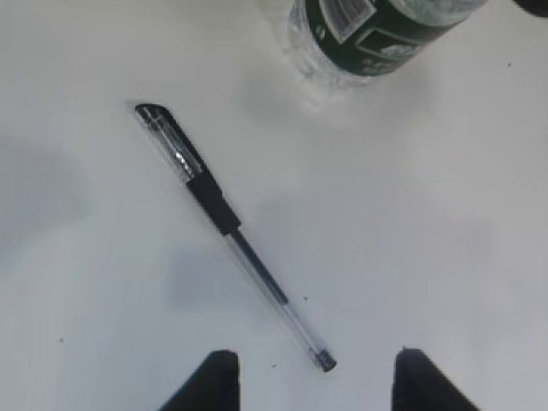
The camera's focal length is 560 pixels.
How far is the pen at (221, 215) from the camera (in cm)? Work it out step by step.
Actual span ≈ 15.1 cm
Edge pixels: (147, 103), (325, 371)
Apparent span = sqrt((325 - 147)^2 + (371 - 103)^2) = 322 px
Depth = focal length * actual span / apparent span = 560 * 15.1 / 322 = 26.3 cm
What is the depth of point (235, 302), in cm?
26.3
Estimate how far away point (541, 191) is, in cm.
35.3
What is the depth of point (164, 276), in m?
0.251
